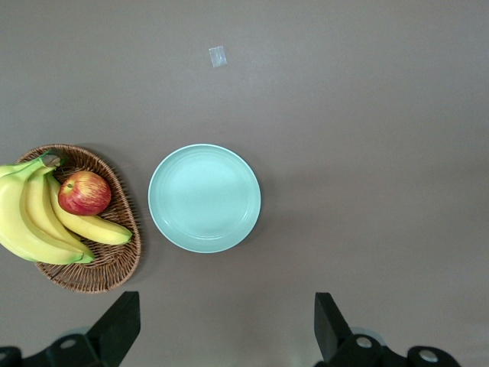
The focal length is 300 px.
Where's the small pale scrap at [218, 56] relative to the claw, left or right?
Looks like left.
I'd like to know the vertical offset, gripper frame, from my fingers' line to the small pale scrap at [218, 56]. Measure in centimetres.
Offset is 24.9 centimetres up.
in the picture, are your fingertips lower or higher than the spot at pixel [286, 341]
In the picture, the fingertips appear higher than the spot at pixel [286, 341].
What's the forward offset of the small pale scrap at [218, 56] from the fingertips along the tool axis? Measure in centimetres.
Around 35.2 centimetres to go.
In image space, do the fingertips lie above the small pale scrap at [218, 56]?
No.
